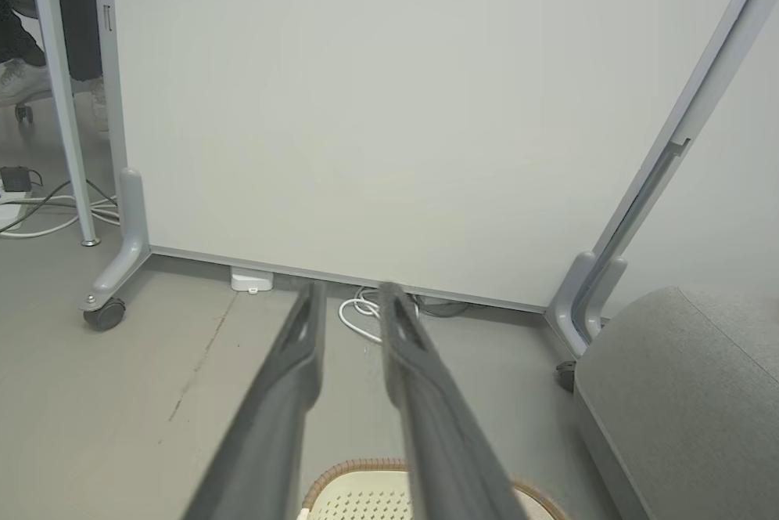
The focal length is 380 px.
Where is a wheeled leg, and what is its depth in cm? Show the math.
Pixel: (102, 308)
Opposite edges: (100, 328), (142, 192)
Size in the image = √((142 − 100)² + (328 − 192)²) = 142 px
Real size ≈ 26.7 cm
Depth = focal length × real size ÷ size in the image = 380 × 26.7 ÷ 142 = 71.5 cm
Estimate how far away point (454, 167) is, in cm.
71.5
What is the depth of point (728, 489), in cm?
37.0
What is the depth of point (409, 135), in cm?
68.3
